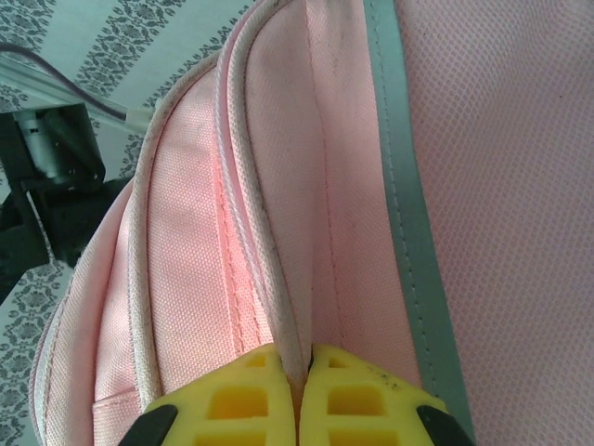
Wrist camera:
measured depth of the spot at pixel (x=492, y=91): 4 inches
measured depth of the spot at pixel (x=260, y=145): 3 inches
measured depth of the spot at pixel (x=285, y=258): 3 inches
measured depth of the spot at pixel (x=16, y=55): 27 inches
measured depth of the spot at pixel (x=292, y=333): 3 inches
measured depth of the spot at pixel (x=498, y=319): 4 inches
